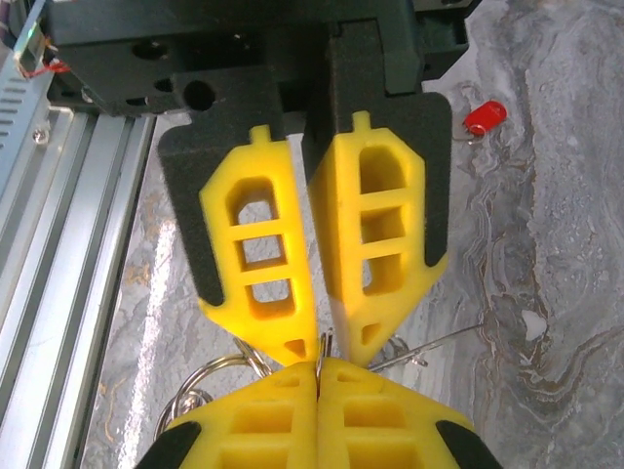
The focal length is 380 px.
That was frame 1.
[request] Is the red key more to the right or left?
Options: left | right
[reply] right
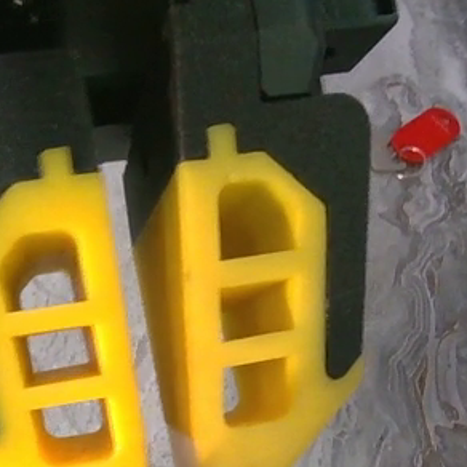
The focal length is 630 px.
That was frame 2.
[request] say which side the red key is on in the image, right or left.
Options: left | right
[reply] right
